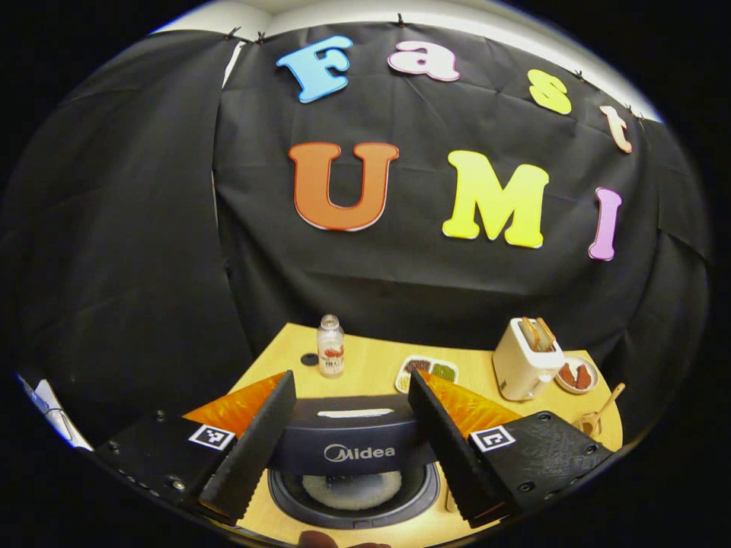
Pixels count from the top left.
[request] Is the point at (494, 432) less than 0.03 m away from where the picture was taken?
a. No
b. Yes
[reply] a
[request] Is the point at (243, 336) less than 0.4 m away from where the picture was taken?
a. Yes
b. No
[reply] b
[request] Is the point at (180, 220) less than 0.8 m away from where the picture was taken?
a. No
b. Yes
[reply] b
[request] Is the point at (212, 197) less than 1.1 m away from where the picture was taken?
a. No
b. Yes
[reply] b
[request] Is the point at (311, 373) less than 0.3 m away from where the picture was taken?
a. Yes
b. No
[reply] b
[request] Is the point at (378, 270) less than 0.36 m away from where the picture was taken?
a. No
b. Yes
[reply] a
